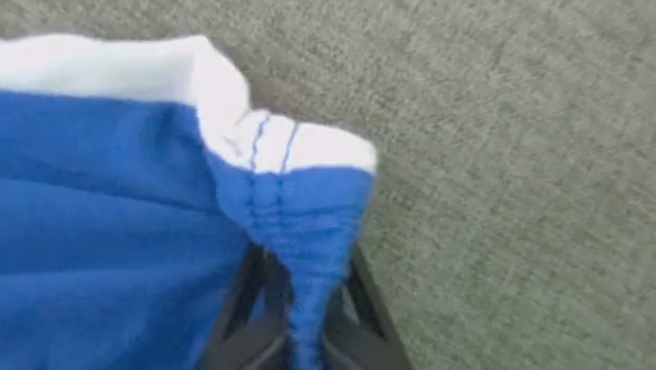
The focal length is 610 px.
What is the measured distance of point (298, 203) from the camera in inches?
3.39

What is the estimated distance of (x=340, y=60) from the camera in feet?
0.345

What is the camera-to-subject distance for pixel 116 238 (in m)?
0.092

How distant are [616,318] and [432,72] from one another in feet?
0.176

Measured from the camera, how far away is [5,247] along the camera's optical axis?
89mm

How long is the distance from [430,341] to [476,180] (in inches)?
1.13

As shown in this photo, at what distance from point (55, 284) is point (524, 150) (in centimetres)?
8.0

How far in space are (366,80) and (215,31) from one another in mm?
27

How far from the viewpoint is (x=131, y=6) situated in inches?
3.97

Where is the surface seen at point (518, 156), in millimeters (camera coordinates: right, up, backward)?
(33, 5, -109)

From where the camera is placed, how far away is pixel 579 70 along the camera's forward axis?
0.112 m

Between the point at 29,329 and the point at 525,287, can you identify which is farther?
the point at 525,287

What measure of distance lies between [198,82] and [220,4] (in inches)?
0.68

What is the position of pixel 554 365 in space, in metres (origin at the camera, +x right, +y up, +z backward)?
(0.039, -0.031, -0.108)

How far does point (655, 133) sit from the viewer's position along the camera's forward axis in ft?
0.373

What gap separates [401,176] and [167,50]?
0.044m

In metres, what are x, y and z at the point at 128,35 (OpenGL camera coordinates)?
(-0.033, 0.025, -0.101)

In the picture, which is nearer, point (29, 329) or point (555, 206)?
point (29, 329)

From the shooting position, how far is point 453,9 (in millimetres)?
109

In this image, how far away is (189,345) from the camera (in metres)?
0.091
